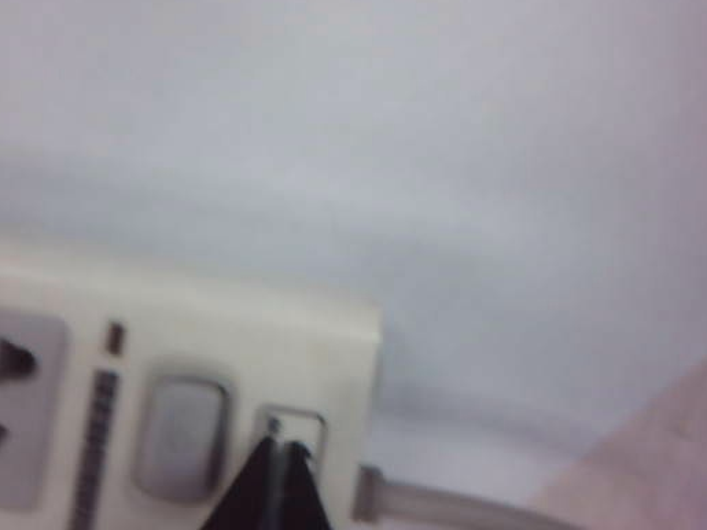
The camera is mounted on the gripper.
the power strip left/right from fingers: 37 mm left
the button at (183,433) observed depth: 112 mm
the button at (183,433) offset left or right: 19 mm left
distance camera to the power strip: 110 mm
